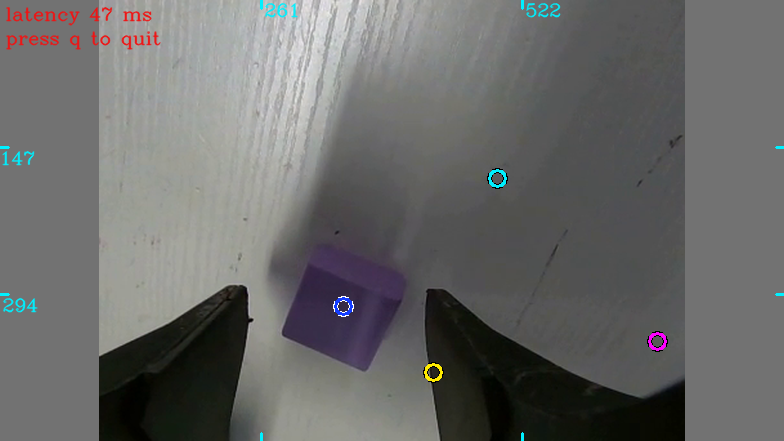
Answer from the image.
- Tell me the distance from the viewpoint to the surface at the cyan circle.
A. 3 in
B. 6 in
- B
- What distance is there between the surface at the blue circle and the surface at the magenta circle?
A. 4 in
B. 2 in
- A
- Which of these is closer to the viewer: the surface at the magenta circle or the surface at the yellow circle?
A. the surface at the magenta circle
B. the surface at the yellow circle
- B
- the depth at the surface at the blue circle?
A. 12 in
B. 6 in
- B
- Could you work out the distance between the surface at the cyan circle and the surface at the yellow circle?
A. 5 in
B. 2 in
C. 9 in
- B
